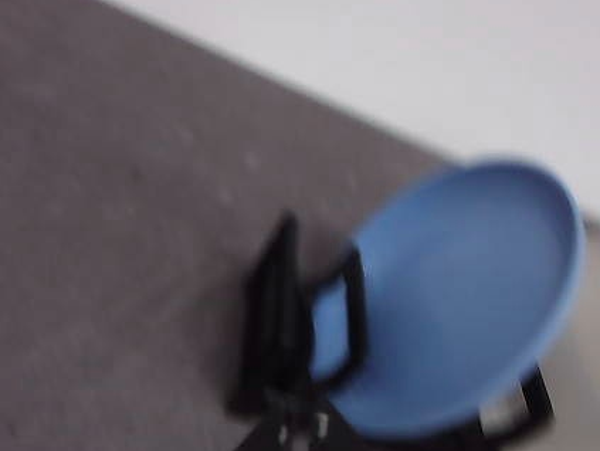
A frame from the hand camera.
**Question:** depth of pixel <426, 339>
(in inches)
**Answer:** I'd estimate 15.8 in.

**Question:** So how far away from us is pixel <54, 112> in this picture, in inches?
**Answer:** I'd say 20.9 in.

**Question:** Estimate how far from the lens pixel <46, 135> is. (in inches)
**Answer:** Looks like 20.0 in.

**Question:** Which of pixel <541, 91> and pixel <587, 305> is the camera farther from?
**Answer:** That would be pixel <541, 91>.

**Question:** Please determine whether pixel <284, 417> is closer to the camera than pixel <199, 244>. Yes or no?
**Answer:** Yes

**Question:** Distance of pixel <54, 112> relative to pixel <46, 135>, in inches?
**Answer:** The distance is about 1.3 in.

